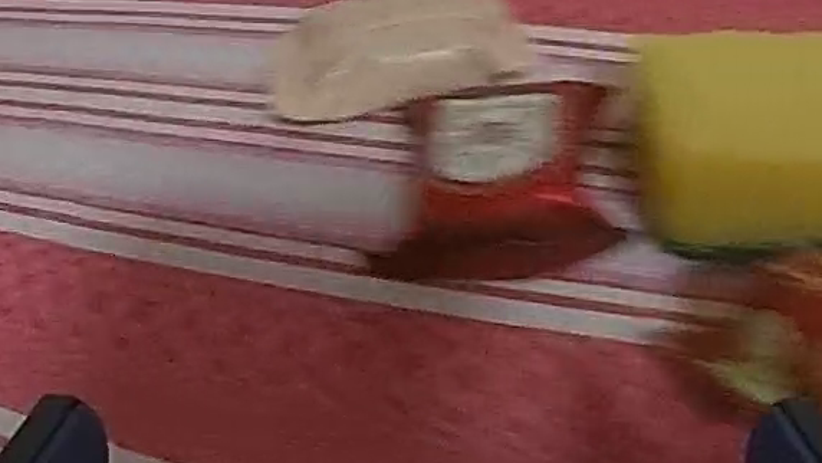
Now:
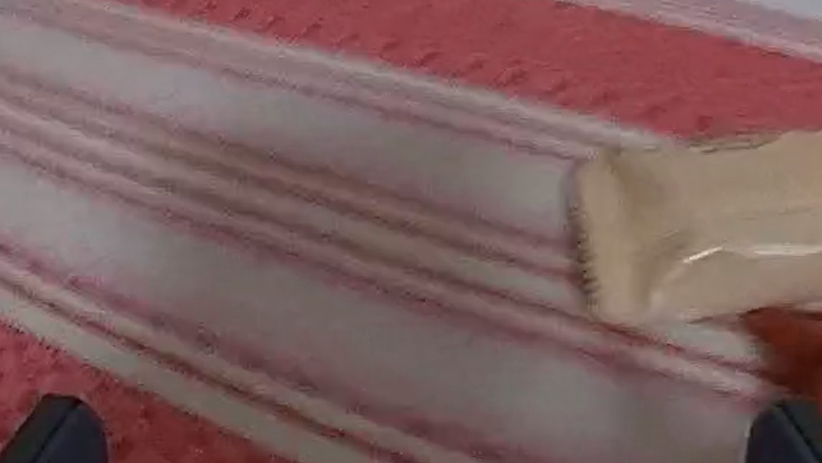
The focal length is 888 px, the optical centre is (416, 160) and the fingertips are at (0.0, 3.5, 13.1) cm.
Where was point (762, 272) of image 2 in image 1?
[404, 73]
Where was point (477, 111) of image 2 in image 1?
[217, 16]
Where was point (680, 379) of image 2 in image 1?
[349, 157]
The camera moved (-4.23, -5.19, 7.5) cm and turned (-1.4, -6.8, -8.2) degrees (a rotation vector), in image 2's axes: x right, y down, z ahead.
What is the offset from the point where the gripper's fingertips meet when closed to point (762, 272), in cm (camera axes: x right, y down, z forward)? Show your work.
Match in image 1: (404, 73)
Lens distortion: too large to triangulate
Depth ≈ 17.1 cm
Right of the camera ≈ 7.1 cm
Down from the camera ≈ 2.3 cm
Offset = (right, down, depth) - fingertips = (7.1, 2.3, 17.1) - (0.0, 3.5, 13.1) = (7.1, -1.2, 4.0) cm
Would closing now pinch that exact spot? no
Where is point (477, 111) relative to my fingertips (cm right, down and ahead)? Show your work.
Match in image 1: (217, 16)
Lens distortion: small
With the camera's turn undone = (217, 16) rotated by (1.4, 6.8, 8.2) degrees = (348, -23)
Parallax in y = -23 - 111 = -134 px
Pixels from centre = -23 - 160 = -183 px
Depth = (focal length · move down - pixels from centre · move ahead) / parallax = (888 · (-5.19) - (-183) · 7.5) / (-134) = (-4608.72 - (-1372.5)) / (-134) = -3236.22 / (-134) = 24.2 cm
Right of the camera = (x - centre x) · depth / focal length = (477 - 416) · 24.2 / 888 = 1.7 cm
Down from the camera = (y - centre y) · depth / focal length = (111 - 160) · 24.2 / 888 = -1.3 cm
Offset = (right, down, depth) - fingertips = (1.7, -1.3, 24.2) - (0.0, 3.5, 13.1) = (1.7, -4.8, 11.1) cm
Would closing now pinch that exact spot? no
